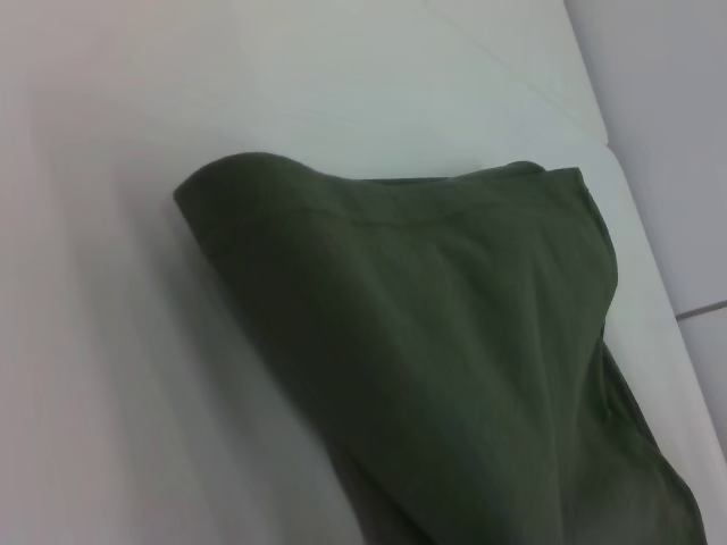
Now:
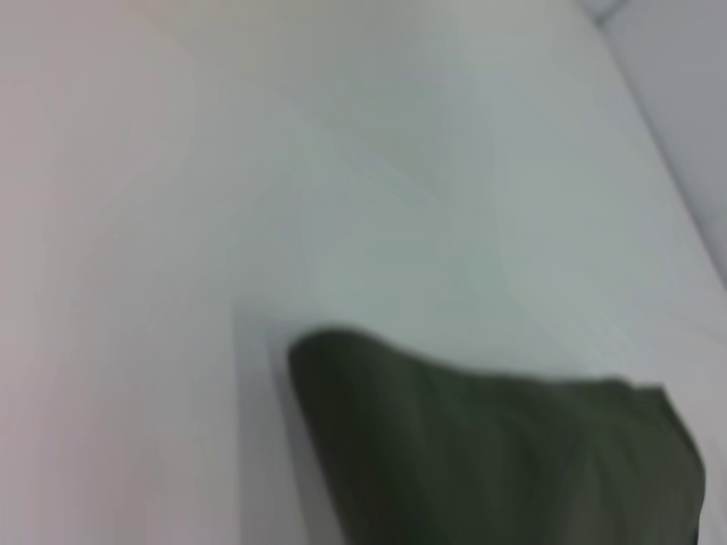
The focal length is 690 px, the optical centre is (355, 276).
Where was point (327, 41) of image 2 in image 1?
out of view
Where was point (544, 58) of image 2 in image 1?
out of view
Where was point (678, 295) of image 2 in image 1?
[524, 60]
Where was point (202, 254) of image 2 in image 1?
out of view
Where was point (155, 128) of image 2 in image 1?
out of view
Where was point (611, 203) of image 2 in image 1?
out of view
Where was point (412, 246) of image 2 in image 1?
out of view
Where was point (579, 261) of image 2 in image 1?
out of view
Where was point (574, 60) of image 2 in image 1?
out of view
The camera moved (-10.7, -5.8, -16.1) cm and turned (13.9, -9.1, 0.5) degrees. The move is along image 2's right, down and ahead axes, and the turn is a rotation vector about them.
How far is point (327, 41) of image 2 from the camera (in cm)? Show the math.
Match in image 1: out of view, so can't triangulate
Depth by eye ≈ 43.1 cm
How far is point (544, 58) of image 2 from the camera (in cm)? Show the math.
Match in image 1: out of view, so can't triangulate
Depth by eye ≈ 79.1 cm
